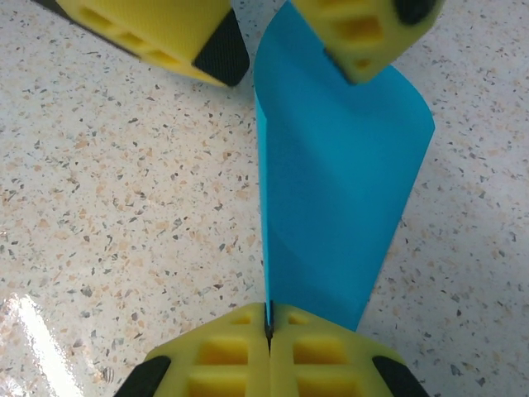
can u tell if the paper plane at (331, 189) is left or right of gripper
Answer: My answer: right.
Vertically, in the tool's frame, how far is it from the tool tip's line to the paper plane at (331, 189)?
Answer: Estimate: 17 mm up.
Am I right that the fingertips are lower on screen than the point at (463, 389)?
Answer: No.
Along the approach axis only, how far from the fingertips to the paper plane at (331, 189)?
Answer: 56 mm from the fingertips.
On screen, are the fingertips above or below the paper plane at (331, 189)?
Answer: In the image, the fingertips are below the paper plane at (331, 189).
